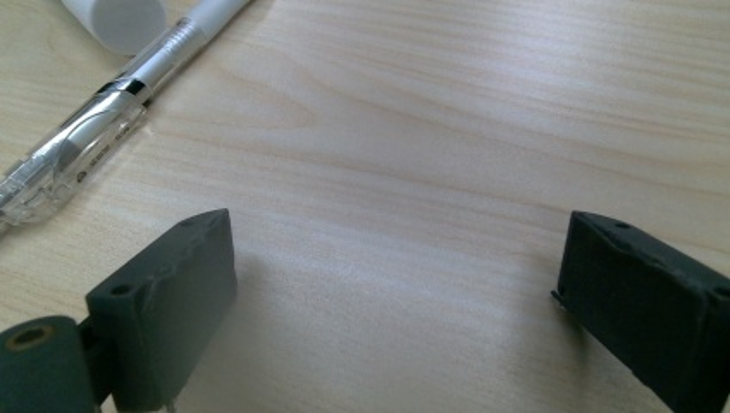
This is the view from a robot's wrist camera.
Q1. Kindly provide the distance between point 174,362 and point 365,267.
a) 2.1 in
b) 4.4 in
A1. a) 2.1 in

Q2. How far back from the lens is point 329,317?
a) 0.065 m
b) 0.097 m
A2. b) 0.097 m

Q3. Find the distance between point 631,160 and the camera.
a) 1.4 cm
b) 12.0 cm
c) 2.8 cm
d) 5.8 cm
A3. b) 12.0 cm

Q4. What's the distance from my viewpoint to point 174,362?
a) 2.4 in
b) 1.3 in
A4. a) 2.4 in

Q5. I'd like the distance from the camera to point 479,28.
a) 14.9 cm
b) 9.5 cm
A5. a) 14.9 cm

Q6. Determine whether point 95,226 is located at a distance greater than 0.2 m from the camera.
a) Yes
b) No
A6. b) No

